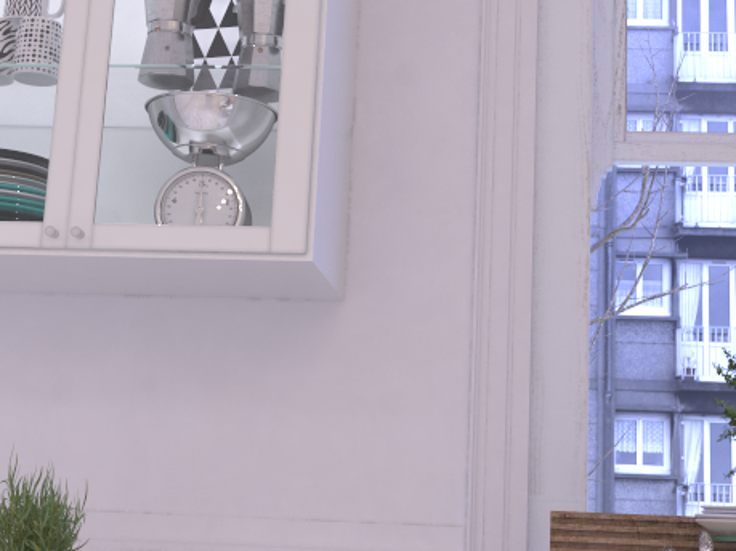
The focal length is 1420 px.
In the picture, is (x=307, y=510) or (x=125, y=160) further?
(x=307, y=510)

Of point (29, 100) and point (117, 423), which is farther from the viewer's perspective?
point (117, 423)

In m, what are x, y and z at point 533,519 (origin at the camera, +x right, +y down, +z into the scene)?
(0.30, 0.45, 2.62)

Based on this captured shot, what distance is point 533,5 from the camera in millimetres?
2759

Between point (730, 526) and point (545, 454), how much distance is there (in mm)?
576

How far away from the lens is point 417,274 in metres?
2.69

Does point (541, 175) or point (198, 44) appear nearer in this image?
point (198, 44)

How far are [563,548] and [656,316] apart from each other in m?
3.80

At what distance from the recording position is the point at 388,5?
2795 mm

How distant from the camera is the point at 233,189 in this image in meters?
2.35

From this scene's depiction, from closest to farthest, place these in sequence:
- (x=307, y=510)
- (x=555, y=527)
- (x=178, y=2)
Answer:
1. (x=555, y=527)
2. (x=178, y=2)
3. (x=307, y=510)

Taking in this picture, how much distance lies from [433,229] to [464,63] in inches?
13.3

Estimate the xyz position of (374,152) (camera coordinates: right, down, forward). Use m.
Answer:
(0.01, -0.24, 2.74)

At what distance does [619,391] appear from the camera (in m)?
5.91

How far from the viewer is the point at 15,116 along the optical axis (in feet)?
7.93

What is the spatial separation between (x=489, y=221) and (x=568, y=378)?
1.08 feet

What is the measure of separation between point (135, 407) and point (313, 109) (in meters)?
0.72

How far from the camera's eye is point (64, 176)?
7.82 ft

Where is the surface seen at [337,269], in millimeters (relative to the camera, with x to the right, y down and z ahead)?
(-55, -11, 2601)

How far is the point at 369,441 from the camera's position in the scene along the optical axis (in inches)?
104

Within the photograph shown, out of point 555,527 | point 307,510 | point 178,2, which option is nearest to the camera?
point 555,527

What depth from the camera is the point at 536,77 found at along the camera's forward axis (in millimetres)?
2769

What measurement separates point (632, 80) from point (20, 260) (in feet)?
4.14
